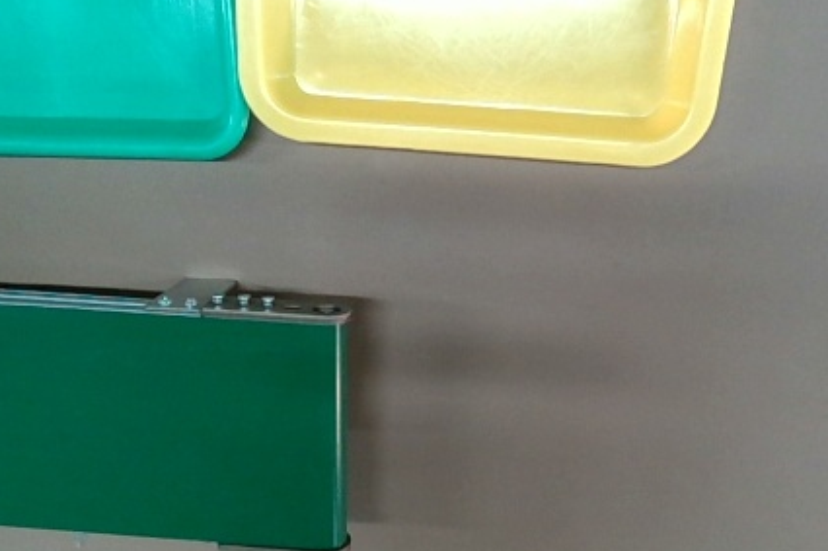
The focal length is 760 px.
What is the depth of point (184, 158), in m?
0.441
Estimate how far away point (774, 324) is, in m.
0.481
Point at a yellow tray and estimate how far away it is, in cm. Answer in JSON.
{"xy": [525, 16], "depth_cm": 42.5}
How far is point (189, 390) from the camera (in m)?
0.440
